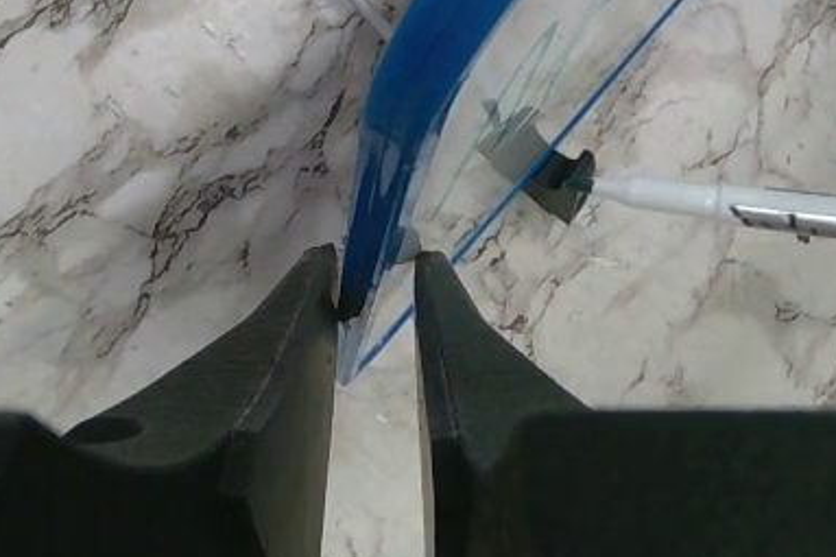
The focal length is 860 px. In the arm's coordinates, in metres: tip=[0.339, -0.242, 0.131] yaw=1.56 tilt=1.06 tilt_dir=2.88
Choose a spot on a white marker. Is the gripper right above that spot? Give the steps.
White marker: pixel (758, 208)
Spot straight below the gripper: (240, 273)
Gap right in the picture: about 0.098 m
Gap up in the picture: about 0.013 m
Picture right, in the arm's axes = (cos(yaw), sin(yaw)) = (cos(1.56), sin(1.56)) = (0.011, 1.000)
Picture up, in the arm's axes = (-sin(yaw), cos(yaw)) = (-1.000, 0.011)
Move = gap right * picture right + gap up * picture up = 0.098 * (0.011, 1.000) + 0.013 * (-1.000, 0.011) = (-0.012, 0.098) m
Target = tip + move = (0.339, -0.242) + (-0.012, 0.098) = (0.327, -0.144) m
Length of the move = sqrt((-0.012)^2 + 0.098^2) = 0.099 m
Lined up (within 0.02 m)? 0.099 >= 0.02, so no
